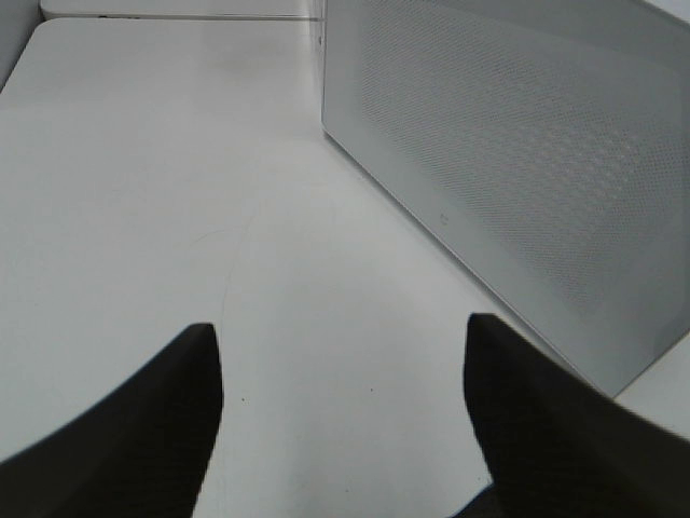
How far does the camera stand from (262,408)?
1.109ft

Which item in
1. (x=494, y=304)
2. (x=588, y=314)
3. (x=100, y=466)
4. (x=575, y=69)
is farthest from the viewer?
(x=494, y=304)

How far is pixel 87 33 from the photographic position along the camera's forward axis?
63.1 centimetres

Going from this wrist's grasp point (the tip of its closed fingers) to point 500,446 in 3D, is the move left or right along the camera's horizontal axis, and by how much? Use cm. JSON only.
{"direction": "right", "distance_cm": 3.0}

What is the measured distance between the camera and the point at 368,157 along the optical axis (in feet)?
1.533

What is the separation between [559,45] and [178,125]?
37.6cm

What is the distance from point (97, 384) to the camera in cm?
34.4

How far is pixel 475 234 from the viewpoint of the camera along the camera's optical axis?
38.2cm

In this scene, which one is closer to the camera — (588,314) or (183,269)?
(588,314)

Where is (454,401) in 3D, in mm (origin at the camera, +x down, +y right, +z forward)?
(107, 72, 344)

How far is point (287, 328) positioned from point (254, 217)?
0.369 ft

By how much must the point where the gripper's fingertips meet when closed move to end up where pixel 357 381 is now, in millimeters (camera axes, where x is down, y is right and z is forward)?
(65, 10, 231)

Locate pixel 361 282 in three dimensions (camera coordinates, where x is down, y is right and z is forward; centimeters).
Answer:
(3.6, 1.4, 40.5)

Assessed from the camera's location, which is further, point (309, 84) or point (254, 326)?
point (309, 84)

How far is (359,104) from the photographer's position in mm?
445

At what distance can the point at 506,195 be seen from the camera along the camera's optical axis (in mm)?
336

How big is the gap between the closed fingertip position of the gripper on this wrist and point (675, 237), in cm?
20.3

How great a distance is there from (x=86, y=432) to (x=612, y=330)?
0.985ft

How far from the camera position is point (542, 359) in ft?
0.313

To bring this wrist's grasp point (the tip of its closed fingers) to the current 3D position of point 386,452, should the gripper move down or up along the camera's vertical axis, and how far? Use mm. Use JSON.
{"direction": "down", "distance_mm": 99}

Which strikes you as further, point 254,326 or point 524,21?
point 254,326

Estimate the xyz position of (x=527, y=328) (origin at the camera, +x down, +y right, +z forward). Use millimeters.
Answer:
(66, 131, 378)

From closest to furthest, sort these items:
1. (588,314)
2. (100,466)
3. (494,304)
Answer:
(100,466) → (588,314) → (494,304)

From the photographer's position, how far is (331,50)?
44.7 centimetres

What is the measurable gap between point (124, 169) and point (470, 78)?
1.043 feet

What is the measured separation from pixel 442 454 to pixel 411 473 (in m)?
0.022

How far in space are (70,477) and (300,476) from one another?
27.0cm
